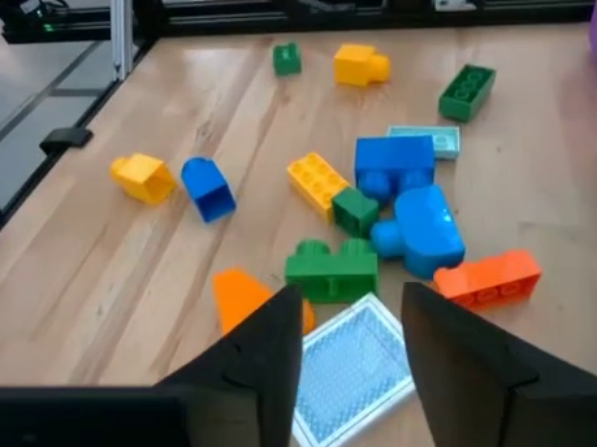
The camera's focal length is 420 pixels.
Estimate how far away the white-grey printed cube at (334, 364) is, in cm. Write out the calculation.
True size ≈ 6.5 cm
Opposite edges: (311, 333), (377, 422)
Apparent size = sqrt((377 - 311)^2 + (422 - 333)^2) = 111 px
Distance = focal length * true size / apparent size = 420 * 6.5 / 111 = 24.6 cm
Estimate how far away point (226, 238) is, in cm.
35.5
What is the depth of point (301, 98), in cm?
46.9
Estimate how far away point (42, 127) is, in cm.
203.4
